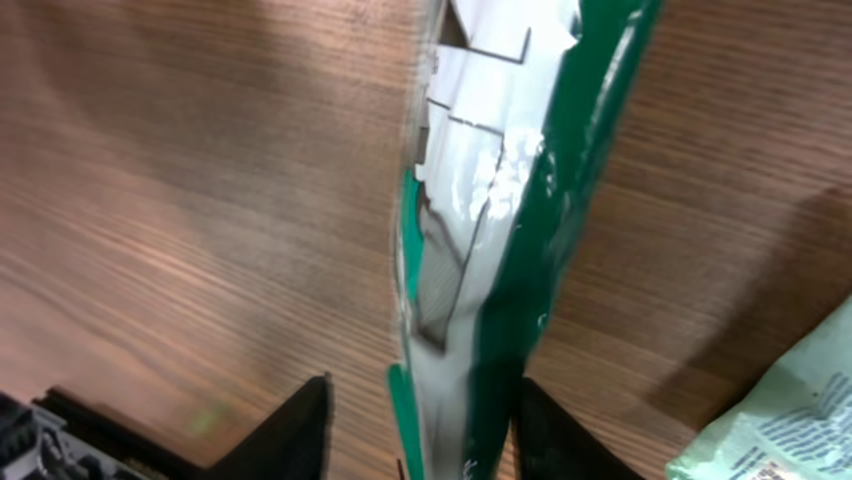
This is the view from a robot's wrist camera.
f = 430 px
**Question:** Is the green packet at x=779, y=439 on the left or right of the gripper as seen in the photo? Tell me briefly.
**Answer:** Measured against the claw, the green packet at x=779, y=439 lies right.

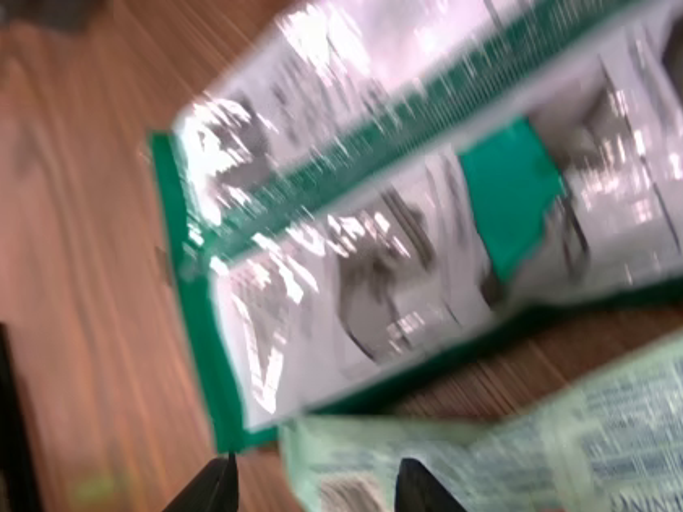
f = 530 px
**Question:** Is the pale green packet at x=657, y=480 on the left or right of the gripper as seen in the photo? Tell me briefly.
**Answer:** Measured against the claw, the pale green packet at x=657, y=480 lies right.

